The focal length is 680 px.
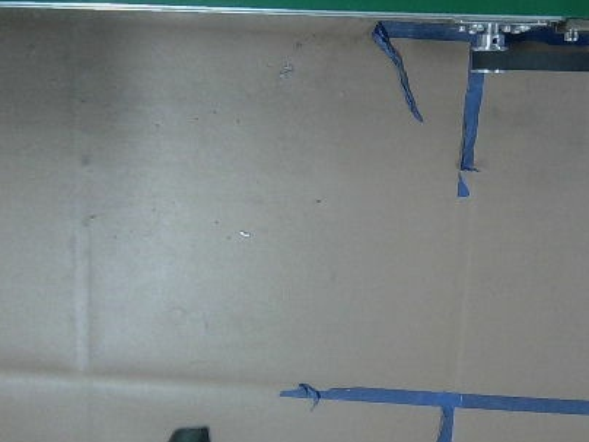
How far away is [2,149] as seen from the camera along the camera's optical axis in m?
0.456

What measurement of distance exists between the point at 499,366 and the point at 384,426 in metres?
0.088

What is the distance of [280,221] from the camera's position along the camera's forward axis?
0.443 m

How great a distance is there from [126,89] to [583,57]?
0.902 ft

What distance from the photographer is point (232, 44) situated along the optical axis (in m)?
0.424

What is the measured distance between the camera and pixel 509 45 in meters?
0.358

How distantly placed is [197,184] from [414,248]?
146mm

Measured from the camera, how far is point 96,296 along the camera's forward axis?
468 millimetres

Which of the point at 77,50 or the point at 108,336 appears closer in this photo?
the point at 77,50

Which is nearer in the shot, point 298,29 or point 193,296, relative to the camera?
point 298,29

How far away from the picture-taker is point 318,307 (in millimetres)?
451

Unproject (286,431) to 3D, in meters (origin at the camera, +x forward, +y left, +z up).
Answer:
(0.470, 0.005, -0.143)

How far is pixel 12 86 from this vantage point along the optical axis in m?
0.447

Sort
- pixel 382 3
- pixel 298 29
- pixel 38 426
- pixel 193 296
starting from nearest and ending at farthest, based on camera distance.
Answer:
pixel 382 3 < pixel 298 29 < pixel 193 296 < pixel 38 426

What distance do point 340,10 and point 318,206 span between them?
0.448ft

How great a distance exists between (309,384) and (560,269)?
0.183m

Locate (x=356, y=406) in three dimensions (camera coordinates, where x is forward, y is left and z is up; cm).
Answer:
(46.1, -4.2, -12.5)

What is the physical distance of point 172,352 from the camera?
0.469 m

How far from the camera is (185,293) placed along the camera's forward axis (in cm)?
46.0

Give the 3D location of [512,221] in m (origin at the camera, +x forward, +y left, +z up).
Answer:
(0.424, -0.139, 0.000)

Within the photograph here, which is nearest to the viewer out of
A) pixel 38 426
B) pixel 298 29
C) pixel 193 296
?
pixel 298 29

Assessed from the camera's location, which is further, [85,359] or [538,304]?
[85,359]

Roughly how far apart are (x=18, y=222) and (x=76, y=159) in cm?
5.8
